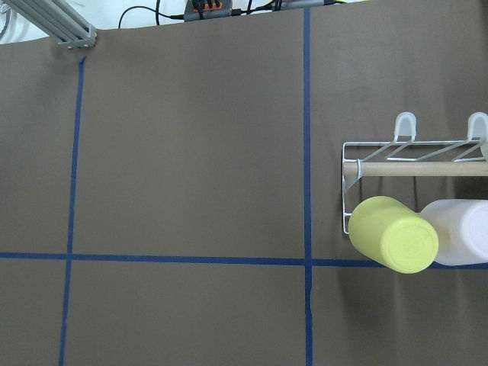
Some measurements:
[INFO] the cup @ (386,232) - width: 63 mm
